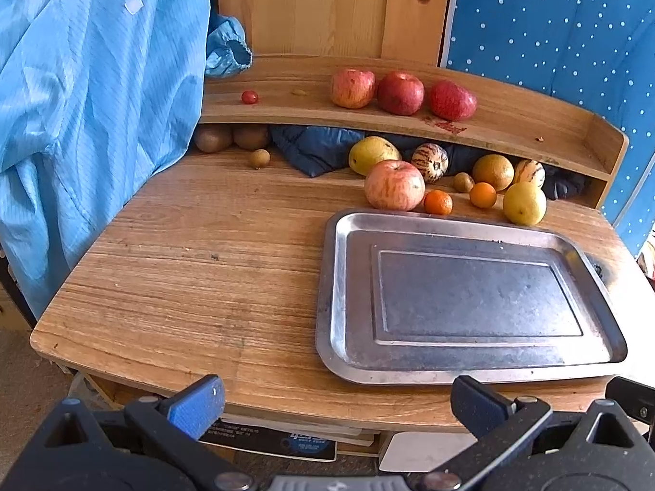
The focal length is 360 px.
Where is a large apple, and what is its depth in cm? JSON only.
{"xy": [394, 185], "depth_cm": 36.5}
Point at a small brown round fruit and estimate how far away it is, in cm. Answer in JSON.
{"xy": [258, 159], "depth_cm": 44.9}
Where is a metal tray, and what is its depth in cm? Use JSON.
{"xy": [424, 300], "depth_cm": 31.1}
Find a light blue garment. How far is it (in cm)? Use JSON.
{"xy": [77, 88], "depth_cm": 25.6}
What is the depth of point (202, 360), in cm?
25.4
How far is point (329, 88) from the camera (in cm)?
49.1
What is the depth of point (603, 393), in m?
0.243
